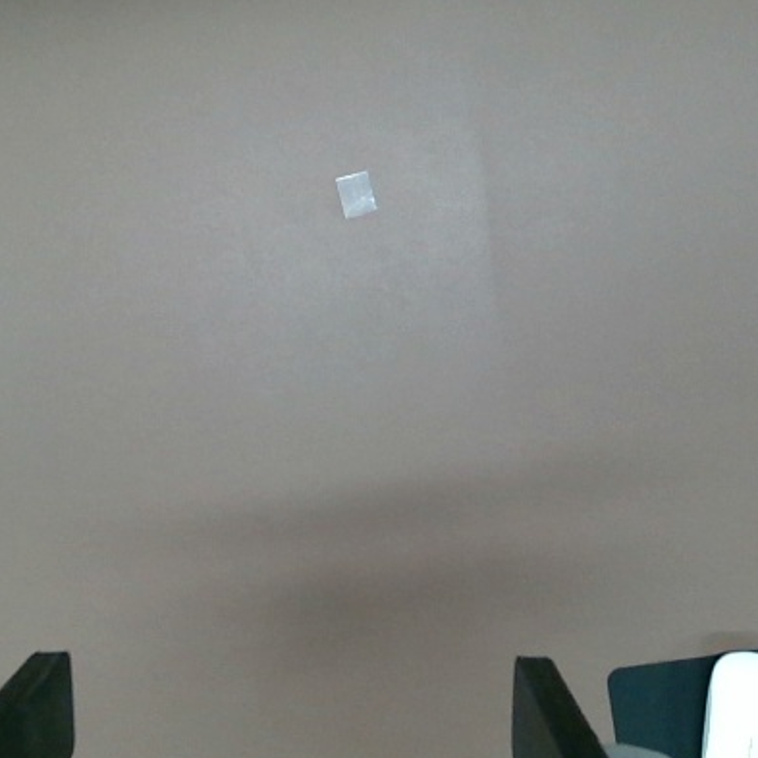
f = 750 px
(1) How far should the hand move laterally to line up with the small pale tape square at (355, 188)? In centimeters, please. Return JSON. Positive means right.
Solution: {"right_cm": 2.0}
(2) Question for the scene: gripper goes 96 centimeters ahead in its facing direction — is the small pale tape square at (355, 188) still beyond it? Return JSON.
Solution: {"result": false}
